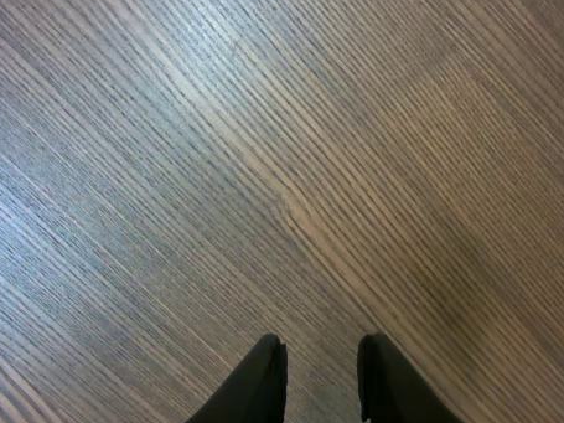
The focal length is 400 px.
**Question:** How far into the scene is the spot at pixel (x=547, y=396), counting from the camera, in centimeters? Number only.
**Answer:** 16.5

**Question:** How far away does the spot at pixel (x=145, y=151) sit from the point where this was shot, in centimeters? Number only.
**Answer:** 16.7

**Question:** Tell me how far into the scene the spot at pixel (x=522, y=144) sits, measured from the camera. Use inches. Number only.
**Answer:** 6.2

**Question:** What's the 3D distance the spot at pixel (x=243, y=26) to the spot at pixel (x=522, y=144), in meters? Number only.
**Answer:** 0.124

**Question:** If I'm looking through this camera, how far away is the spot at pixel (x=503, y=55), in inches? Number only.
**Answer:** 6.2

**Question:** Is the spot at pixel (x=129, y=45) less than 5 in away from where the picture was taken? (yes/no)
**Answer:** no

